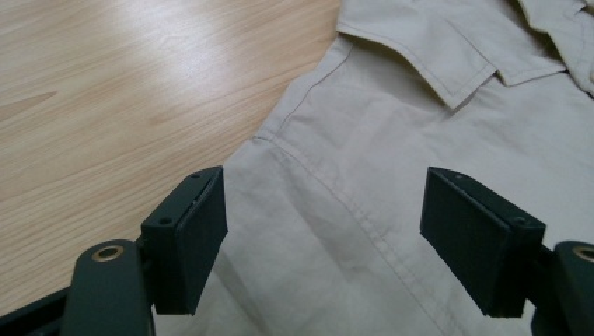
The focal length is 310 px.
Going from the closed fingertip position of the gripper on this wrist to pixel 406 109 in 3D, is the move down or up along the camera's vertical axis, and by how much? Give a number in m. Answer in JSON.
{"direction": "up", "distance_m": 0.039}

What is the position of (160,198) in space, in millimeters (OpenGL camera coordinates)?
(-61, -13, -136)

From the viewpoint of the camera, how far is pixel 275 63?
18.7 centimetres

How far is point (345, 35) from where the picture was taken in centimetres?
19.4

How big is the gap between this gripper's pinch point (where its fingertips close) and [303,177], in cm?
2.2

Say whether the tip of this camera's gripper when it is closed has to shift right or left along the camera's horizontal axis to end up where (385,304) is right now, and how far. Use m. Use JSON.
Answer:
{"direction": "right", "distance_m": 0.024}

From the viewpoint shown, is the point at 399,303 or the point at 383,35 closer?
the point at 399,303

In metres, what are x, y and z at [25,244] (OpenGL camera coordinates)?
(-0.111, -0.031, -0.123)

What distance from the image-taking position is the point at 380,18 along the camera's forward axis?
18.4 centimetres

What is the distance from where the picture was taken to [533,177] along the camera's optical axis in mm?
143

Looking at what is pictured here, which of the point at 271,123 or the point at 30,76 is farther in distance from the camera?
the point at 30,76

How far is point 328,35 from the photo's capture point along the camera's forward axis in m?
0.203

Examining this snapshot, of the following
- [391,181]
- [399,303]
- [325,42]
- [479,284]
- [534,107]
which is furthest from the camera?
[325,42]

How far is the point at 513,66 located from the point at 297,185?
0.476ft

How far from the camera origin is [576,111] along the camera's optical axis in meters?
0.163

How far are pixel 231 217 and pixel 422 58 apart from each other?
128mm

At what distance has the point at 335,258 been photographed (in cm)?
12.3

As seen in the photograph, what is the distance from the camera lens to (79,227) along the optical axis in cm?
12.7

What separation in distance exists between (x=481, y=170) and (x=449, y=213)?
7.7 cm

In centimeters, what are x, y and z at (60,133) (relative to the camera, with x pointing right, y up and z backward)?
(-12.0, 1.8, -15.4)

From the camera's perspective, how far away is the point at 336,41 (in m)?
0.194

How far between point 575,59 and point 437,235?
0.168m

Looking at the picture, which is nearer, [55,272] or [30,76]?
[55,272]

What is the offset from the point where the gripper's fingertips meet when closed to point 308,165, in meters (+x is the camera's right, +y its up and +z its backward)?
(-0.004, 0.009, -0.023)

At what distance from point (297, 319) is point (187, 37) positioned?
0.596 feet

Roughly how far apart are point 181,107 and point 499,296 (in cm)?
15.9

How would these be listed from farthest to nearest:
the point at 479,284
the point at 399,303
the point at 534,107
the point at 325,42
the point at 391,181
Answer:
the point at 325,42, the point at 534,107, the point at 391,181, the point at 399,303, the point at 479,284
